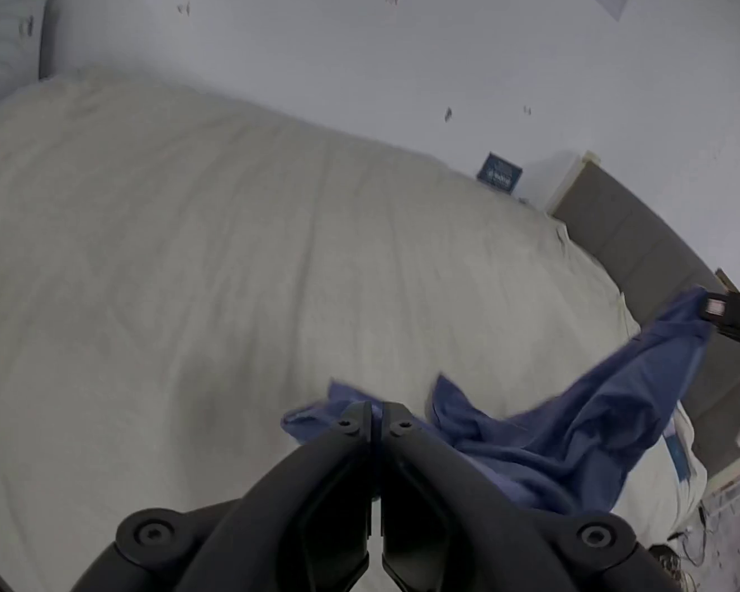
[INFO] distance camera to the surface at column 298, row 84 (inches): 33.7
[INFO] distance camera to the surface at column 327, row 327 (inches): 15.0
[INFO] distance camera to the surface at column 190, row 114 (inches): 24.5
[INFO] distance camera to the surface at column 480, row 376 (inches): 16.7
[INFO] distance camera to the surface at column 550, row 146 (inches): 41.0
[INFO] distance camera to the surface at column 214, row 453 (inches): 9.4
